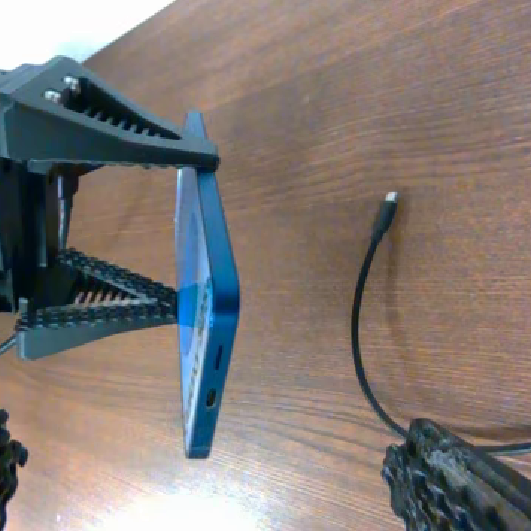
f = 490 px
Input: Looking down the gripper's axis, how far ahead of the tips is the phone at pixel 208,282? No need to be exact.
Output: ~4 centimeters
